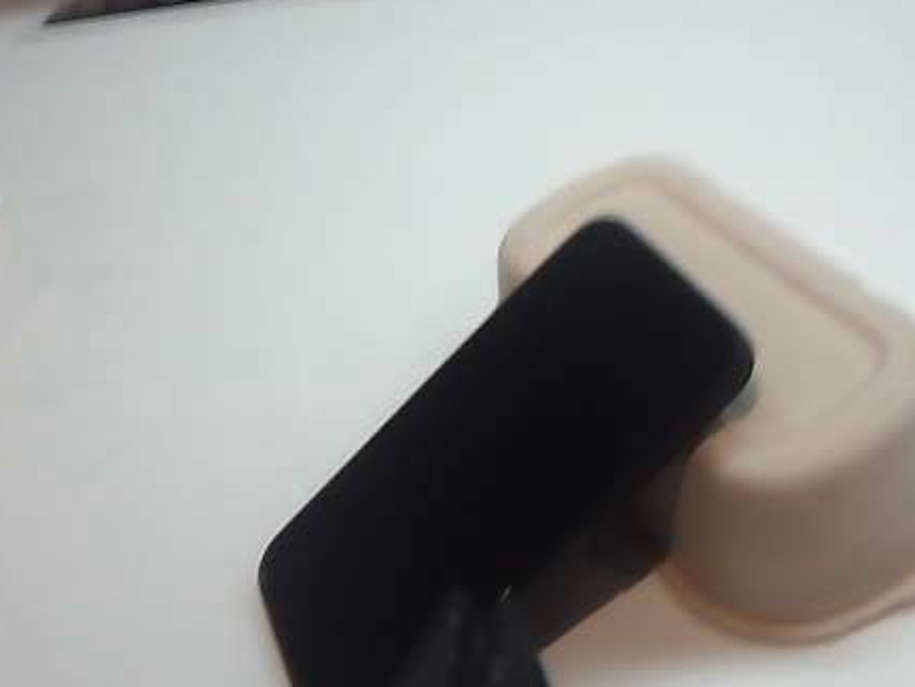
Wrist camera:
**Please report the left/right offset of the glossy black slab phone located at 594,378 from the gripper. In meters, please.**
right by 0.011 m

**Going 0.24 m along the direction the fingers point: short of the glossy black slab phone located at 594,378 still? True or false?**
false

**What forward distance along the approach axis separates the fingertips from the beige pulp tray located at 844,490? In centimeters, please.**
12.2 cm

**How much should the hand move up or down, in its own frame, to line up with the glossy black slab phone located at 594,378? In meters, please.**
down by 0.089 m

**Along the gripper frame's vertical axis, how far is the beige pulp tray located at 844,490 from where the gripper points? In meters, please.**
down by 0.100 m

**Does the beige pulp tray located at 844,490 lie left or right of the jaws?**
right

